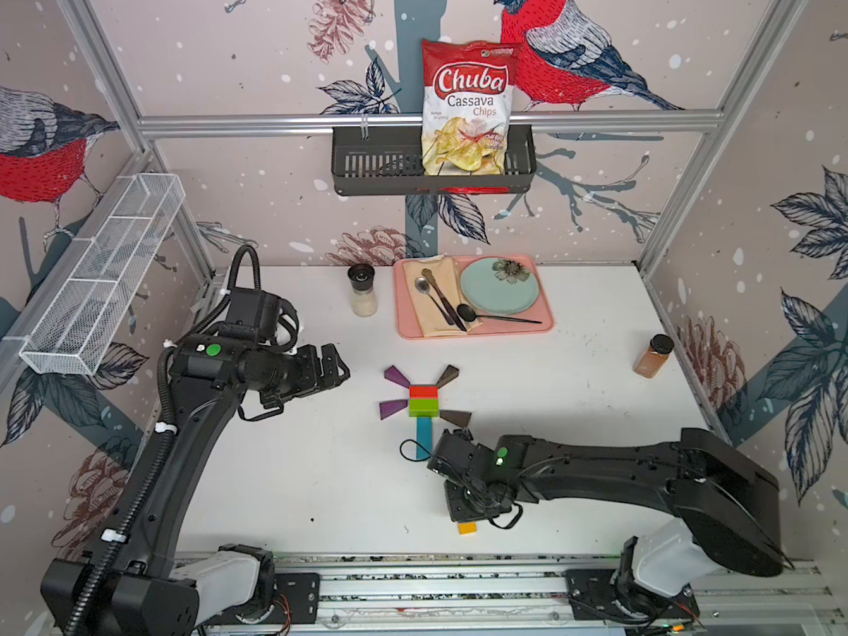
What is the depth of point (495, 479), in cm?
59.4
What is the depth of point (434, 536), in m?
0.819
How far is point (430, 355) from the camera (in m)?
1.060
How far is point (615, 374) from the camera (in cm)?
101.7
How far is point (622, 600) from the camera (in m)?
0.713
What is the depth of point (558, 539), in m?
0.817
